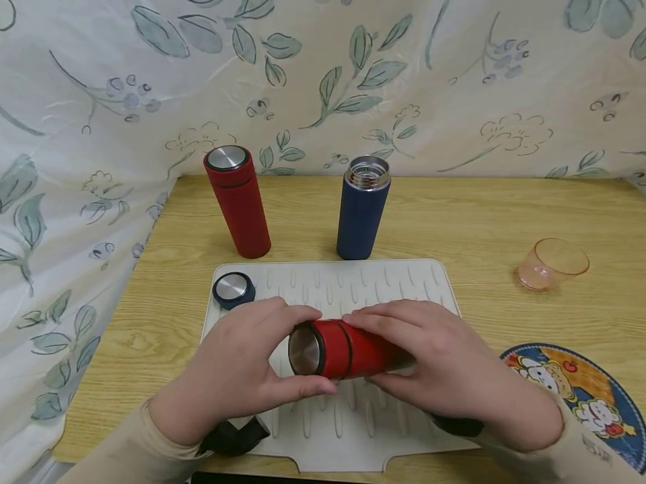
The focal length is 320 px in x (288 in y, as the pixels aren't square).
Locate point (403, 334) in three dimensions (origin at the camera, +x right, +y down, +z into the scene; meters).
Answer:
(0.071, 0.091, 0.285)

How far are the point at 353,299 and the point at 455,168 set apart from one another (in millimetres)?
429

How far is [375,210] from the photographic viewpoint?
19.22 inches

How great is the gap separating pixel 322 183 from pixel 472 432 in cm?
55.6

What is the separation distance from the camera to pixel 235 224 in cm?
50.7

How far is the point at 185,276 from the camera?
553 millimetres

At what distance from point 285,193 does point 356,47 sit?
0.323m

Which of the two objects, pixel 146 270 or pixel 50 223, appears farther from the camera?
pixel 146 270

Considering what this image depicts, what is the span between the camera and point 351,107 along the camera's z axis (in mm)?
589

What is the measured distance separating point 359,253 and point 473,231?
0.786 ft

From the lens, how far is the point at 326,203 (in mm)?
673

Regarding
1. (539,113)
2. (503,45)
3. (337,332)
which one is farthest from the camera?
(539,113)

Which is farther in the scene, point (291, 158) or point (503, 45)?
point (291, 158)

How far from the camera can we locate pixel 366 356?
12.08 inches

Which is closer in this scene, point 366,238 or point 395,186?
point 366,238

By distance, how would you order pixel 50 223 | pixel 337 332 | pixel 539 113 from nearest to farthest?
pixel 337 332 < pixel 50 223 < pixel 539 113

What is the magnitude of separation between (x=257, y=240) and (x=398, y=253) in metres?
0.259

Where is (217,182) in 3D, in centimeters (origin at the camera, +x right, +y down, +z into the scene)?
(-14.5, -9.1, 42.5)

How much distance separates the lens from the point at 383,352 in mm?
321

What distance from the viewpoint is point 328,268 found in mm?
561

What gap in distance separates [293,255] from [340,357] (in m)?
0.318

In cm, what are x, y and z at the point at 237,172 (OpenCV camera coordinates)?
(-11.5, -10.3, 41.7)

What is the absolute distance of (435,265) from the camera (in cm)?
56.8
